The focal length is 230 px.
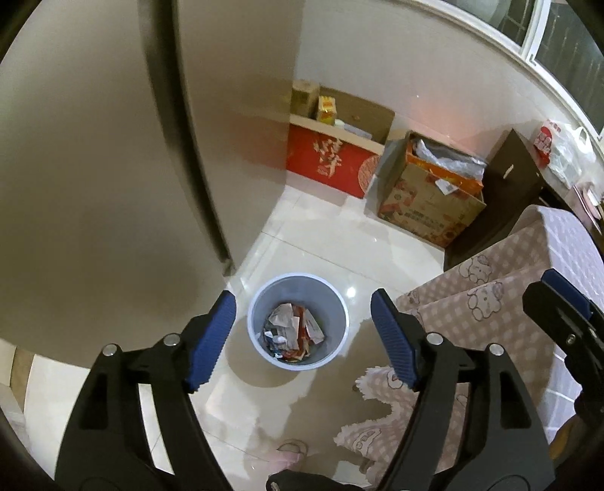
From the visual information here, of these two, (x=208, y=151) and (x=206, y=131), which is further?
(x=208, y=151)

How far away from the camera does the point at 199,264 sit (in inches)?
22.49

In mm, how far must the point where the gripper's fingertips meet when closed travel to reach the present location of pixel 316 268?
782

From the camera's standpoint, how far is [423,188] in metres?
0.841

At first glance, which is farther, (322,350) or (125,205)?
(322,350)

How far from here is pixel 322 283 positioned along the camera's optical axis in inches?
23.34

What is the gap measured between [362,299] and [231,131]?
72.3 centimetres

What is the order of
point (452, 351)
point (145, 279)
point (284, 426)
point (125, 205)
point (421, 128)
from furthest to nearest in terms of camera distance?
point (421, 128) > point (284, 426) > point (145, 279) > point (125, 205) > point (452, 351)

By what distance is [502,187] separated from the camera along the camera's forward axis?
0.663 meters

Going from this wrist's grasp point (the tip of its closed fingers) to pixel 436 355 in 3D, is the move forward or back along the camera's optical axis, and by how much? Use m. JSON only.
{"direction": "back", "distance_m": 0.066}

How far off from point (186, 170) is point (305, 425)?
0.803 m

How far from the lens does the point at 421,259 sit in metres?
0.976

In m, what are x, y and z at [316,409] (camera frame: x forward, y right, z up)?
(0.603, 0.042, -0.577)

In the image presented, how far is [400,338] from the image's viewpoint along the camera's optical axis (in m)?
0.080

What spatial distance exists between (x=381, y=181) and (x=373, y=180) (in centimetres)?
4.4

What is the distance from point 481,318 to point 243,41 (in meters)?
0.613

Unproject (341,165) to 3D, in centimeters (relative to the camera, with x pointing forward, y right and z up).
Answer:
(101.7, 16.7, 30.2)

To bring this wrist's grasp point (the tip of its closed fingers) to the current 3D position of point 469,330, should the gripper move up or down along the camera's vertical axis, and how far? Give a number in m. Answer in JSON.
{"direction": "down", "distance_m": 0.106}

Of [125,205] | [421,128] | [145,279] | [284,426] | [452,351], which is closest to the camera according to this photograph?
[452,351]

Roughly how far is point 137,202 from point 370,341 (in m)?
0.808

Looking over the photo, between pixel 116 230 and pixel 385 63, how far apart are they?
1.061 metres

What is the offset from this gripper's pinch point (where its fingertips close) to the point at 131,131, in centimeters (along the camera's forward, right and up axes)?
(9.5, -22.8, 16.9)

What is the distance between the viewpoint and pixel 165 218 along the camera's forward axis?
378 mm

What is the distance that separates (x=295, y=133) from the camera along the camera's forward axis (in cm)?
95.7

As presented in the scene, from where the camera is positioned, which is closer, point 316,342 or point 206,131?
point 206,131

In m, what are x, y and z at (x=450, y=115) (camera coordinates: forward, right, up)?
(0.788, 0.646, 0.518)

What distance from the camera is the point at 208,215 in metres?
0.573
